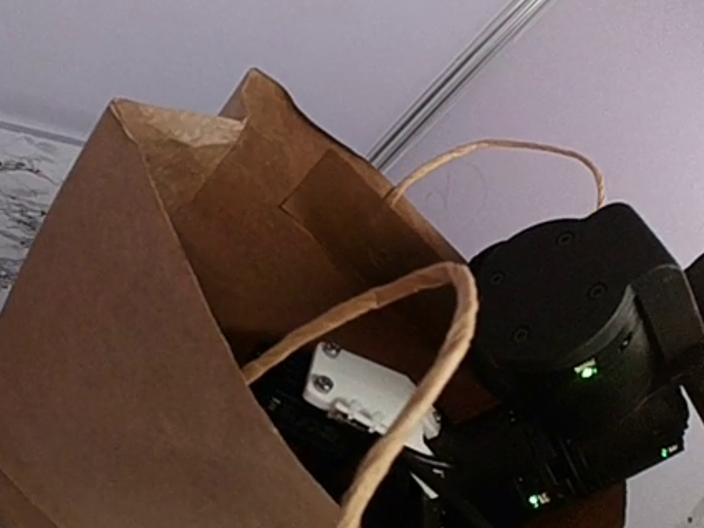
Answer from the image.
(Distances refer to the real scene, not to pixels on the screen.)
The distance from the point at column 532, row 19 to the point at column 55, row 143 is 75.8cm.
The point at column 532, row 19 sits 85.2cm from the camera.
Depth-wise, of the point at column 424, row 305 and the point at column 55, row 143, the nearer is the point at column 424, row 305.
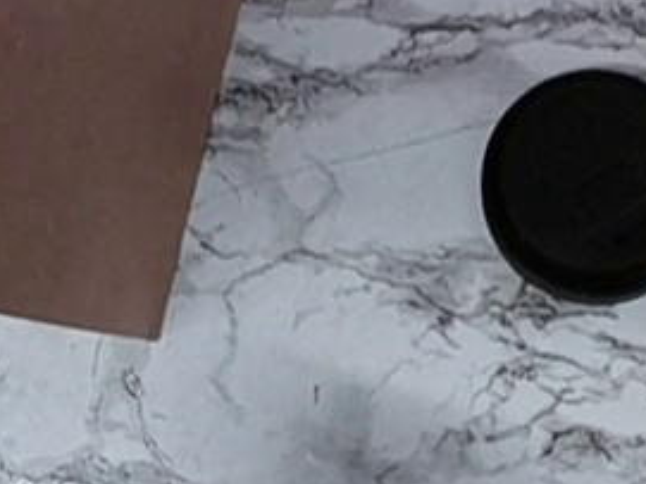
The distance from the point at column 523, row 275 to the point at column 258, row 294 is 10.9cm.
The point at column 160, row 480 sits 33.6cm from the camera.
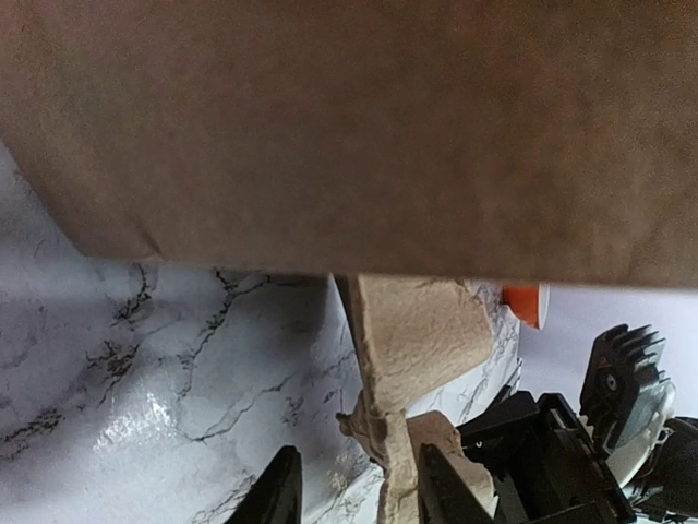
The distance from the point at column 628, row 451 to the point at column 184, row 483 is 21.2cm.
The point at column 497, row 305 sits 46.1cm from the camera.
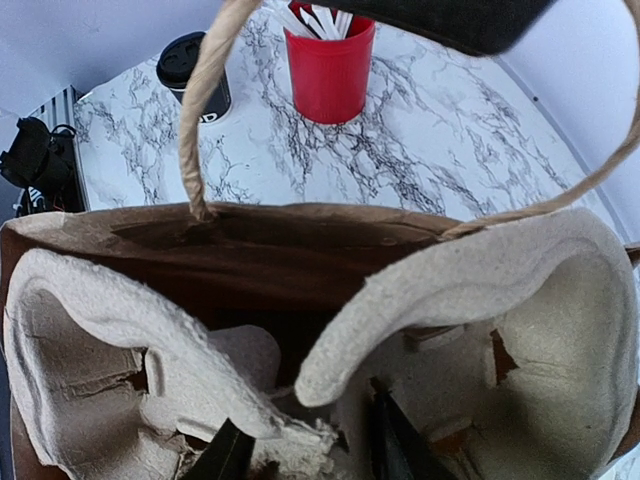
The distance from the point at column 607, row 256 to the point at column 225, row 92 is 45.4cm.
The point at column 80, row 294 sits 6.4cm from the camera.
